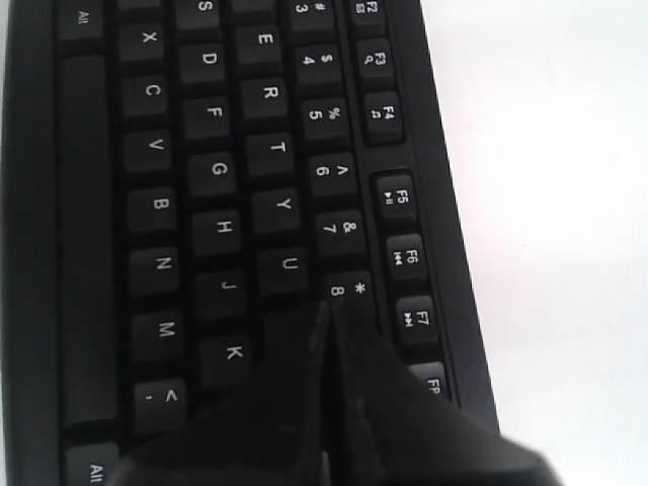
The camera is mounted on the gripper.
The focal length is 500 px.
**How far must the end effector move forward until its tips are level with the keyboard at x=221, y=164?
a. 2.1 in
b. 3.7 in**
a. 2.1 in

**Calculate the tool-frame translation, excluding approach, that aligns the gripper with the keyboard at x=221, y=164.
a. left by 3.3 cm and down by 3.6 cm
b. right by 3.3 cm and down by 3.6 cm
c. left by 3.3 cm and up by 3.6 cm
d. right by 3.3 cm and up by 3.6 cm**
c. left by 3.3 cm and up by 3.6 cm

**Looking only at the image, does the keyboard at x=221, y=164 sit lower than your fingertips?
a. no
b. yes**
a. no

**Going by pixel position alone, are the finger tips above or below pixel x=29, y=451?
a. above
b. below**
a. above

